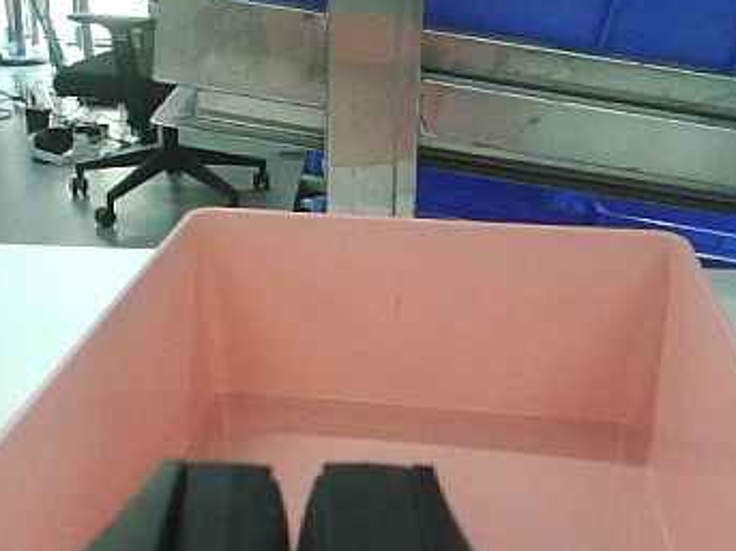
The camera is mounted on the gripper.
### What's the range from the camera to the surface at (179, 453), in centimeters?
49.8

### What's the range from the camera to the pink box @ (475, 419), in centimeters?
53.2

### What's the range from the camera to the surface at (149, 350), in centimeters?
43.9

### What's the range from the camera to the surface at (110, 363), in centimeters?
40.0

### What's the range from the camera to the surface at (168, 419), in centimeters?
47.0

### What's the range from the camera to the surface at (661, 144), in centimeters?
77.2

